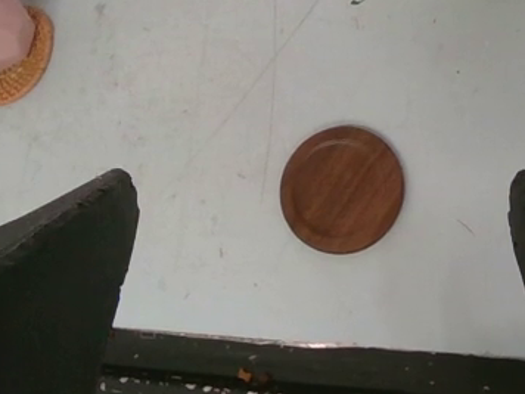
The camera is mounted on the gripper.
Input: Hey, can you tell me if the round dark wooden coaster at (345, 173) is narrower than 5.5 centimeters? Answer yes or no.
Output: No
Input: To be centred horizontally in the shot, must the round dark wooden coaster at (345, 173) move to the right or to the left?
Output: Left
